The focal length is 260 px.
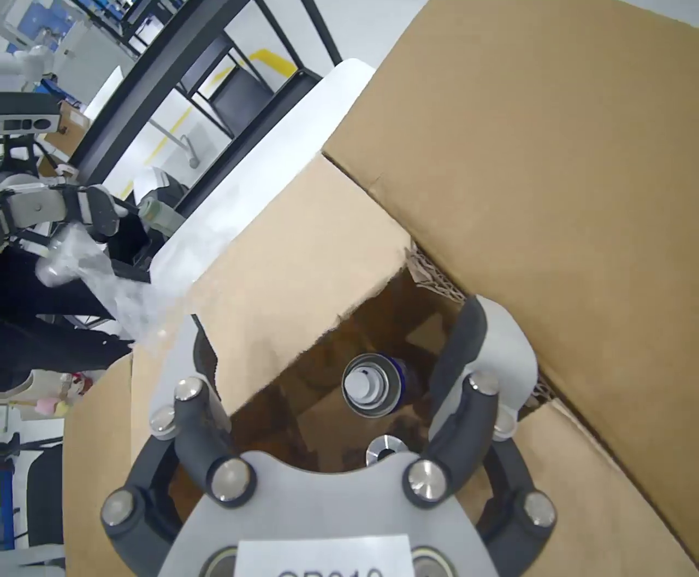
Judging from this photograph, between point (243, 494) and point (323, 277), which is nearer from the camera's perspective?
point (243, 494)

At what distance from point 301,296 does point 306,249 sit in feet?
0.094

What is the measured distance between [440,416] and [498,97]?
0.423 feet

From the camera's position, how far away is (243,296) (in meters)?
0.165

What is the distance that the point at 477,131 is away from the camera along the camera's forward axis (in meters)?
0.111

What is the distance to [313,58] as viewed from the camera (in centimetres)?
137.8

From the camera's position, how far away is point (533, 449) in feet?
0.281

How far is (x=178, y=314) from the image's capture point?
19.9 centimetres

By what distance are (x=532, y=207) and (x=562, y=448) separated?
8.3cm

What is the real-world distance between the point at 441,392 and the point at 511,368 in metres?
0.024

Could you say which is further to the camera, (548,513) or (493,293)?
(493,293)

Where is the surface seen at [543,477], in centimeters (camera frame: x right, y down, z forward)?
(6.6, 6.3, 8.2)

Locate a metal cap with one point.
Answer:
(386, 448)

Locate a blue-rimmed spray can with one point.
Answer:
(372,385)

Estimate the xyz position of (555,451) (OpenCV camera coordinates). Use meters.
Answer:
(0.071, 0.055, 0.083)

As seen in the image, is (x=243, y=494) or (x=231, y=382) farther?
(x=231, y=382)

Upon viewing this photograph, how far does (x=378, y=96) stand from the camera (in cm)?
14.9

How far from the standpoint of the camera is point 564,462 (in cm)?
8.1

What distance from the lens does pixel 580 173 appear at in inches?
3.40
